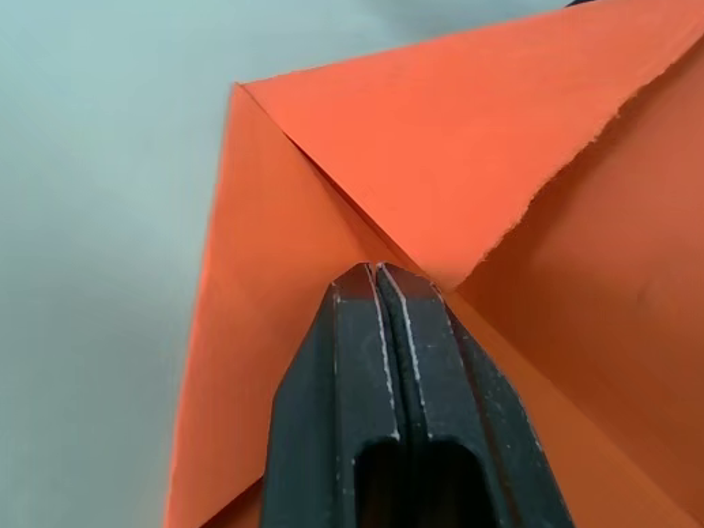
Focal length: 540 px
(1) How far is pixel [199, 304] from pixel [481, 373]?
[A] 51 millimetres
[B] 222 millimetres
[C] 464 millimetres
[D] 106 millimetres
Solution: A
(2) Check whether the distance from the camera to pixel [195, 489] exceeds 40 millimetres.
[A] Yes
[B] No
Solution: A
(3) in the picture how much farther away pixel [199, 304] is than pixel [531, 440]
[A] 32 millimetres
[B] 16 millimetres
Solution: A
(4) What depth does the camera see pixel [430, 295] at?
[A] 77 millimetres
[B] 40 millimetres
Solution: A
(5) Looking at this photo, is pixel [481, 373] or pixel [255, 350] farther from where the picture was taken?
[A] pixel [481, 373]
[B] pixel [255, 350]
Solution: B
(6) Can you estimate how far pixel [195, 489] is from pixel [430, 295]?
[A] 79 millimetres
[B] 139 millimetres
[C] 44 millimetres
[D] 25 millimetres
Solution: C
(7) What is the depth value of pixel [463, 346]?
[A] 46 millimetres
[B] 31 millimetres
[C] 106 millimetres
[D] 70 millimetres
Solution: D
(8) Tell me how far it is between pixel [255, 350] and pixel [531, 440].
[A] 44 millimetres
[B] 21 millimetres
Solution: A
